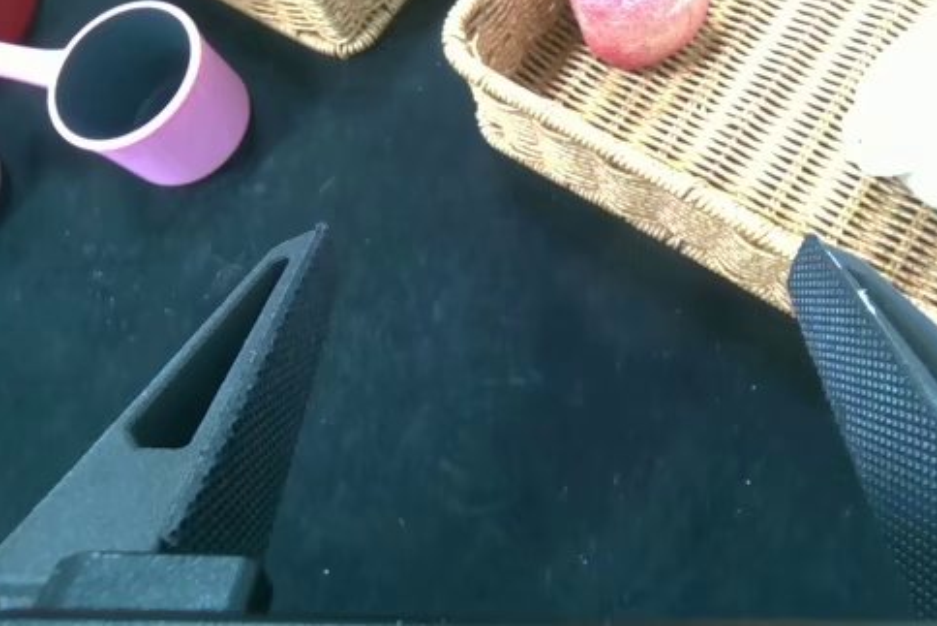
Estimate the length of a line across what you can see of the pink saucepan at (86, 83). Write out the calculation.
Physical span ≈ 7.8 cm
Edge pixels: (59, 130), (134, 3)
Span in pixels = sqrt((134 - 59)^2 + (130 - 3)^2) = 147 px
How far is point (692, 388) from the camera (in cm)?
27.9
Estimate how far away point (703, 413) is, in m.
0.276
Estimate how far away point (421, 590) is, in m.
0.276
